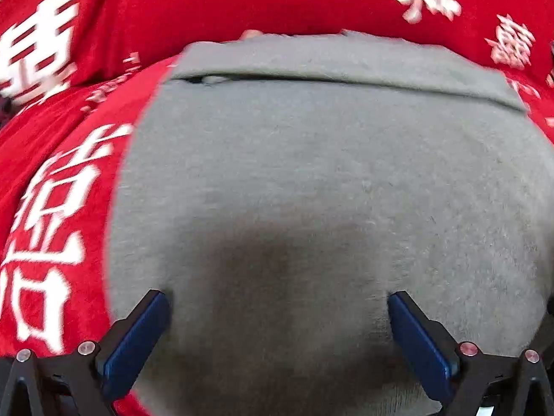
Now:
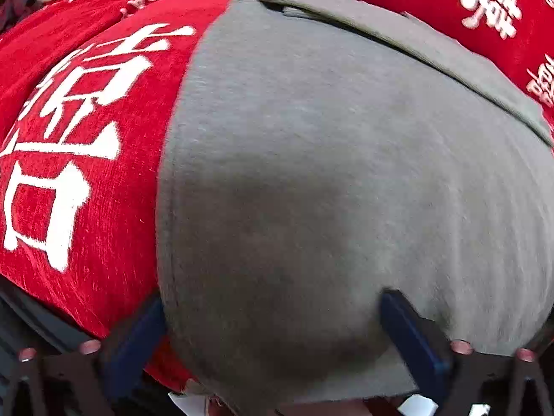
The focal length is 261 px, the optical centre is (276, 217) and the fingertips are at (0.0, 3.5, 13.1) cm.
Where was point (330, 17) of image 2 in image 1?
[245, 73]
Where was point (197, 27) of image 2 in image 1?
[131, 124]
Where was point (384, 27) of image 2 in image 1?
[301, 62]
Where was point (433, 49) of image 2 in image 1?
[359, 65]
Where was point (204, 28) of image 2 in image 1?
[133, 126]
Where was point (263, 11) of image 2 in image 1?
[183, 90]
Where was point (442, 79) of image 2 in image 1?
[368, 95]
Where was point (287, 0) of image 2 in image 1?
[204, 70]
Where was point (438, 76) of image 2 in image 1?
[363, 94]
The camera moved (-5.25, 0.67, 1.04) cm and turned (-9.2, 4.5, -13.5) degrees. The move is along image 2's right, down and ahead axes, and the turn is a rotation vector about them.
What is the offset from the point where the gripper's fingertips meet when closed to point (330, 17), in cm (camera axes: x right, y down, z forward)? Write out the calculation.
Match in image 1: (245, 73)
Lens distortion: too large to triangulate
Estimated depth ~ 16.9 cm
Right of the camera ~ 4.6 cm
Down from the camera ~ -16.9 cm
From the fingertips = (right, down, depth) - fingertips = (4.6, -16.9, 16.9) - (0.0, 3.5, 13.1) = (4.6, -20.4, 3.8) cm
Would the fingertips close on that exact spot? no
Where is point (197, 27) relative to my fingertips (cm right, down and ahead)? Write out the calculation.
Match in image 1: (131, 124)
Lens distortion: too large to triangulate
Estimated depth ~ 15.4 cm
Right of the camera ~ -6.0 cm
Down from the camera ~ -14.5 cm
From the fingertips = (right, down, depth) - fingertips = (-6.0, -14.5, 15.4) - (0.0, 3.5, 13.1) = (-6.0, -18.0, 2.3) cm
Would the fingertips close on that exact spot? no
